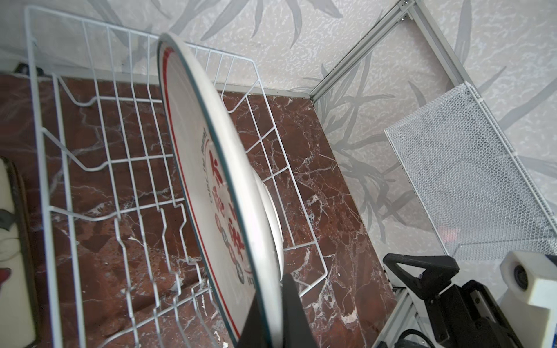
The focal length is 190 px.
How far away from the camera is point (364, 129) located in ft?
2.248

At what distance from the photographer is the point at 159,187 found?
1.157 ft

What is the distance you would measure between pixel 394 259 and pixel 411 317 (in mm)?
566

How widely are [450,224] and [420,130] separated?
0.245 m

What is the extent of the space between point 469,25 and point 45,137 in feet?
2.845

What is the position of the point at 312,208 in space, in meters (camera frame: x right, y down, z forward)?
(0.097, 0.093, 0.552)

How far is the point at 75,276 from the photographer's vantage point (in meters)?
0.260

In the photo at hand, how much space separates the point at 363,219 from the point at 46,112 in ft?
2.788

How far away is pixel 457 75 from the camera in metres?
0.473

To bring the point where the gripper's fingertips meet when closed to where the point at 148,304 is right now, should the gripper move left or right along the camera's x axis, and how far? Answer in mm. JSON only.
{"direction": "left", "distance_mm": 192}

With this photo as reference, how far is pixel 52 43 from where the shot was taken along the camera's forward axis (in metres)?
0.318

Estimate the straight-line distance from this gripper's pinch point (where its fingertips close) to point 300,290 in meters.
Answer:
0.402

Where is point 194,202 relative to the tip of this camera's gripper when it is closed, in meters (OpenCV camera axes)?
(-0.071, -0.027, 0.074)

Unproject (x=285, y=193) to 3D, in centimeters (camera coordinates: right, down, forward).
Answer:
(2.2, 5.1, 51.5)

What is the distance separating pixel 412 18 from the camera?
20.39 inches

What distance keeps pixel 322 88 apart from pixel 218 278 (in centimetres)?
74.7

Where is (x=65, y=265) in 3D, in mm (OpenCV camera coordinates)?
(-283, 115, 260)

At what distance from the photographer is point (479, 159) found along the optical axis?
47.0 centimetres

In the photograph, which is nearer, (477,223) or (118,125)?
(118,125)

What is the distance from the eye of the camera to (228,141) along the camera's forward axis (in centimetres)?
6.0

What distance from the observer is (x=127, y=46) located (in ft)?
1.203

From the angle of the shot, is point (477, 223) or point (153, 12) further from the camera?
point (477, 223)

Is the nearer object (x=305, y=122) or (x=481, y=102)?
(x=481, y=102)

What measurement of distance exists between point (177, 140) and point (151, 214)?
236 millimetres

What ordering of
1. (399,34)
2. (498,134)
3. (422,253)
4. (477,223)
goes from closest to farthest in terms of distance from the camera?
1. (498,134)
2. (477,223)
3. (399,34)
4. (422,253)

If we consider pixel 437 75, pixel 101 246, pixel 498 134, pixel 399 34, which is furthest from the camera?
pixel 399 34

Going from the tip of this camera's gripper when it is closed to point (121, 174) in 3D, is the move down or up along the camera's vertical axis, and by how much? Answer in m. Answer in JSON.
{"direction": "up", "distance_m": 0.049}
